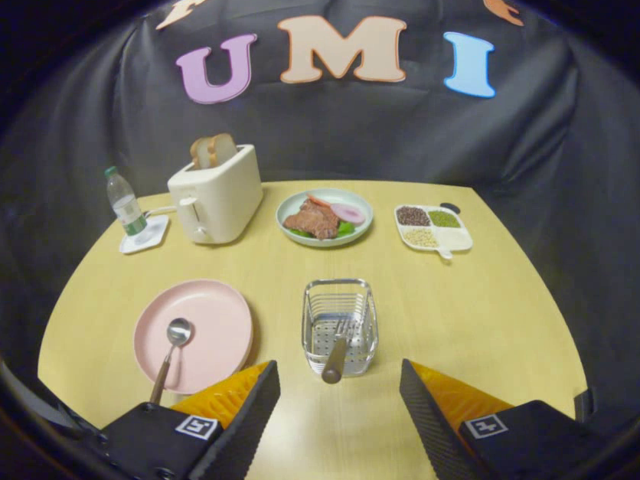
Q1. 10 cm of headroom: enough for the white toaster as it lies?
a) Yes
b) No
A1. b)

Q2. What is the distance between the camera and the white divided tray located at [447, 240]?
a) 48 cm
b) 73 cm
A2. a)

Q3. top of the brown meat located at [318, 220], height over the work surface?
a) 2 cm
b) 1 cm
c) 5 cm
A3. c)

